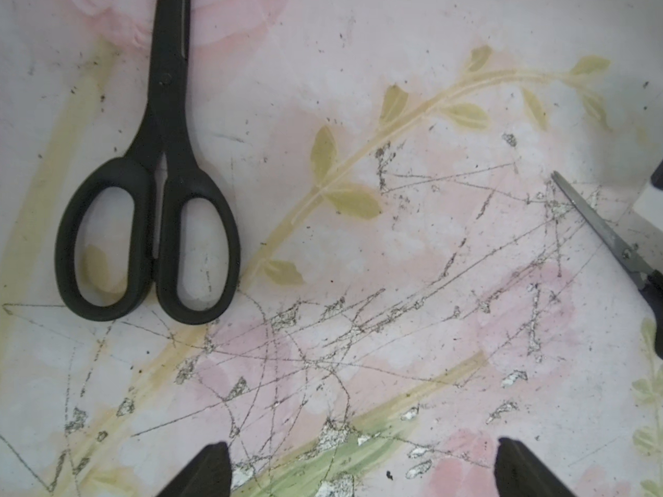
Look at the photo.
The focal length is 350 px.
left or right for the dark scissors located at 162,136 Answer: left
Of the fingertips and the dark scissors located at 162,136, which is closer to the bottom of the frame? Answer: the fingertips
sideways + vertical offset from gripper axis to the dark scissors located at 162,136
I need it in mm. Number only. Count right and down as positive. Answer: -87, -65
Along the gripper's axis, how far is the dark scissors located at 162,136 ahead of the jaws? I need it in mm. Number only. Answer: 98
